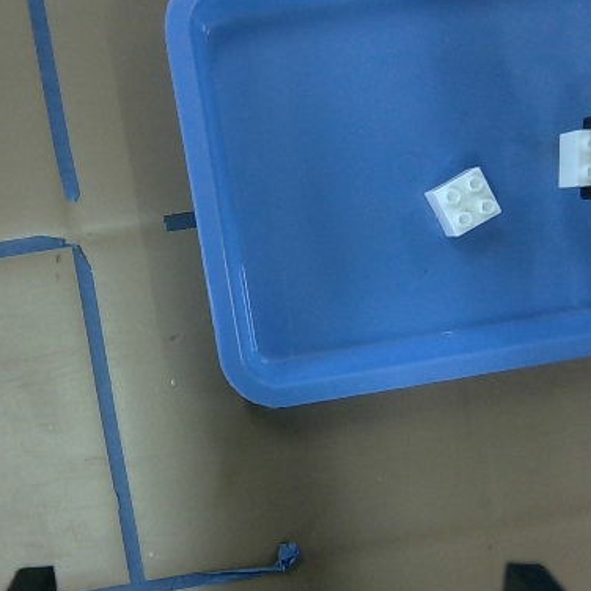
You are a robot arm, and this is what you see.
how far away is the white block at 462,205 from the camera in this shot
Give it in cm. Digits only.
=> 44.9
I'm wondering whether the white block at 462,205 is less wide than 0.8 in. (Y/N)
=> N
